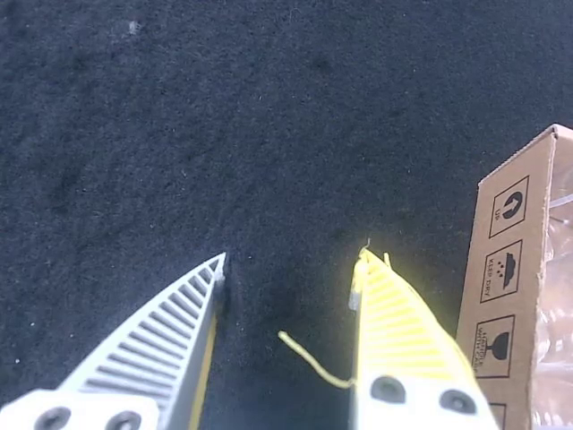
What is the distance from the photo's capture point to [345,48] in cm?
24.7

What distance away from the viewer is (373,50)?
0.251 metres

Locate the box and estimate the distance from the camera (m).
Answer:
(515,269), 0.157 m

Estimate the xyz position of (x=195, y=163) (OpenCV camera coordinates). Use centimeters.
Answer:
(-3.9, -2.3, 19.9)

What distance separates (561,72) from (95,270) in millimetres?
315

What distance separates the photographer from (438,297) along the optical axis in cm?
19.1

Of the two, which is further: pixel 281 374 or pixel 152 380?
pixel 281 374

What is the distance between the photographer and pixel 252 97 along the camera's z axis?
0.723 ft

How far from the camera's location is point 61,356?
0.157 meters

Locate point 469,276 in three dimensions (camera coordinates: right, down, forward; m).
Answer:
(0.091, 0.031, 0.192)

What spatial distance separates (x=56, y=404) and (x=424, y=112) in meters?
0.227

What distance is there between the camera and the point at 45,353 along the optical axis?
15.6 cm

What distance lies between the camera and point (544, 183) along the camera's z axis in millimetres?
161

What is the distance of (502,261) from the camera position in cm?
16.8

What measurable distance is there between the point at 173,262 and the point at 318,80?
0.431ft

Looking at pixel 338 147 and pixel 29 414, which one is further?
pixel 338 147

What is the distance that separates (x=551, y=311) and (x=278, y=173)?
0.143 metres

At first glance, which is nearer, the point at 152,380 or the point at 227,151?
the point at 152,380
